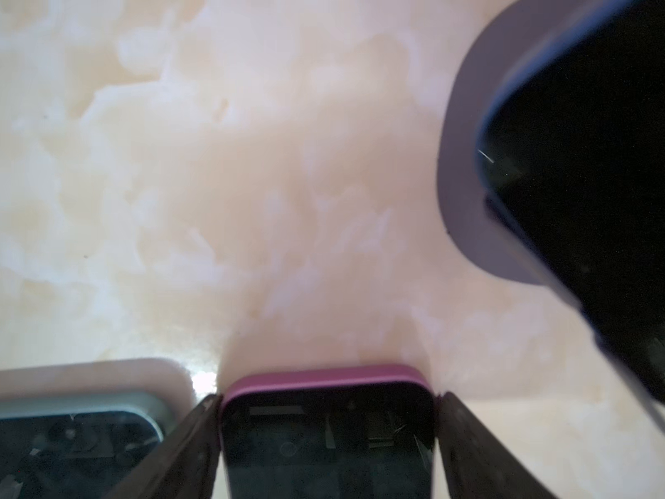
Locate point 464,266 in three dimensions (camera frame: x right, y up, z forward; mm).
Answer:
(44, -5, 94)

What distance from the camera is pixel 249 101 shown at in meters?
0.081

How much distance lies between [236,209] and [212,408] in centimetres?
5.9

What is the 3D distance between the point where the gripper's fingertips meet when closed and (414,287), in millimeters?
49

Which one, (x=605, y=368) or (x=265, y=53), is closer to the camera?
(x=265, y=53)

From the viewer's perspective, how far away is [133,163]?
81 millimetres

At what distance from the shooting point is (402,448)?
0.306ft

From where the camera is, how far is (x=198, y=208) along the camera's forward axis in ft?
0.279

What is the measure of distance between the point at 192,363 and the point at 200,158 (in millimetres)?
63

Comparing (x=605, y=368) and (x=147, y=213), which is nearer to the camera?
(x=147, y=213)

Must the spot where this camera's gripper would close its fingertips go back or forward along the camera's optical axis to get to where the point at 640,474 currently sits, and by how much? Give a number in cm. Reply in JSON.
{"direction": "forward", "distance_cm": 2.2}

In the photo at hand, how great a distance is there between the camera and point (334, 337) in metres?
0.096

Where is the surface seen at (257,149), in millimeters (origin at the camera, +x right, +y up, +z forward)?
(-23, 28, 83)

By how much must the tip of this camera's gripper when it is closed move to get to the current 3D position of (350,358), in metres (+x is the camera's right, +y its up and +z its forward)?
(0.009, 0.015, 0.003)

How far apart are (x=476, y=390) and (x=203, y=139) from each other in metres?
0.123

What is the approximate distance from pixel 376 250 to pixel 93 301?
0.092 meters

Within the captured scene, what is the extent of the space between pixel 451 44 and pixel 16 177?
132 millimetres

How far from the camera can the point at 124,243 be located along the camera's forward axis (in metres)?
0.085

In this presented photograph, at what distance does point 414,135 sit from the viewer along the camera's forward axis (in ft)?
0.281

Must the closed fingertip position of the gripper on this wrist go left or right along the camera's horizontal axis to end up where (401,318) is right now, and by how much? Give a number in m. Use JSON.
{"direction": "right", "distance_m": 0.026}

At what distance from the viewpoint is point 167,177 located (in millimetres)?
83

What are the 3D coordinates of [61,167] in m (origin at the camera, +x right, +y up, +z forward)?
(-0.079, 0.023, 0.080)

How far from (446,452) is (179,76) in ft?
0.428

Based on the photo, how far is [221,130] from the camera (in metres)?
0.082

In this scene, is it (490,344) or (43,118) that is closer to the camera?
(43,118)
